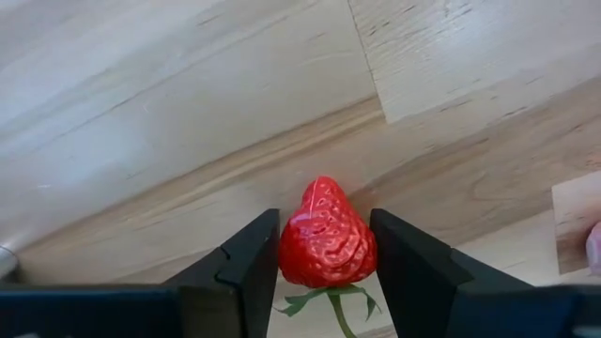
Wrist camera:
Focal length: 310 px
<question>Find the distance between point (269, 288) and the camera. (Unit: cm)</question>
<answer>I'd estimate 8.6 centimeters.</answer>
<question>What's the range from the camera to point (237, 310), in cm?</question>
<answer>It's about 5.6 centimeters away.</answer>
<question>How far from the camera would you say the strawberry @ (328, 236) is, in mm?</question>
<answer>Maybe 91 millimeters.</answer>
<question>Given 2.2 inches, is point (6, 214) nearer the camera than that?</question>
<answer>no</answer>
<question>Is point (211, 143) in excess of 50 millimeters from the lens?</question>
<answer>yes</answer>
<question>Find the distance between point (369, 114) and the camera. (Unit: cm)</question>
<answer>It's roughly 10.1 centimeters from the lens.</answer>
